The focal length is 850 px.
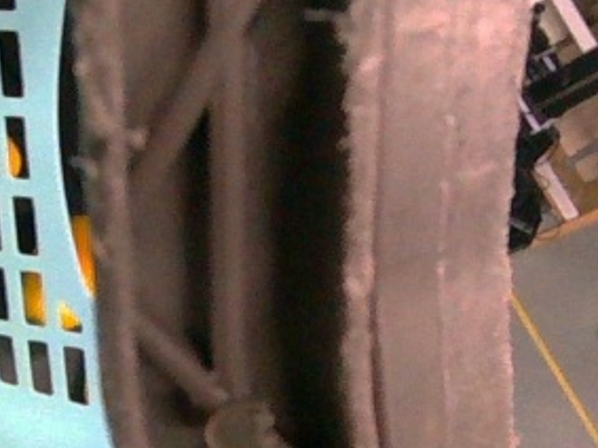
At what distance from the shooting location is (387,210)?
71 mm

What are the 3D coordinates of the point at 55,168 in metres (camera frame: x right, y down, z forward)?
(-0.079, -0.018, 0.268)

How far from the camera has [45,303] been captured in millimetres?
292

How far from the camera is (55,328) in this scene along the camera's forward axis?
29.0 centimetres

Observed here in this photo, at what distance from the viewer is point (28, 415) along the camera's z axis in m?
0.30

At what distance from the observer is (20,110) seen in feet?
0.90

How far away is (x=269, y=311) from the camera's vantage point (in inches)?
2.92

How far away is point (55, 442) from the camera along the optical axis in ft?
0.96

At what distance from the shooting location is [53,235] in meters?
0.28

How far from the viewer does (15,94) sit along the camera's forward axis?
0.27 m
